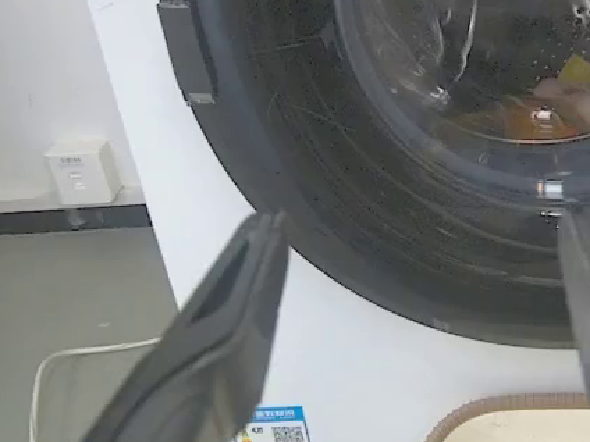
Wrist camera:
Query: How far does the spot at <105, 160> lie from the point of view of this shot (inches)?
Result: About 46.2 inches.
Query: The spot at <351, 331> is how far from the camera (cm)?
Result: About 55.2 centimetres.
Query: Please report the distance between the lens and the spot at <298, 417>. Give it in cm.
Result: About 61.5 centimetres.
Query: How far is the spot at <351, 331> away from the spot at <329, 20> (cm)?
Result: About 25.1 centimetres.
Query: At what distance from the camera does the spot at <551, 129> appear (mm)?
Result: About 463 millimetres.
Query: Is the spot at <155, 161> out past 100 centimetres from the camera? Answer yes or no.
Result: No.
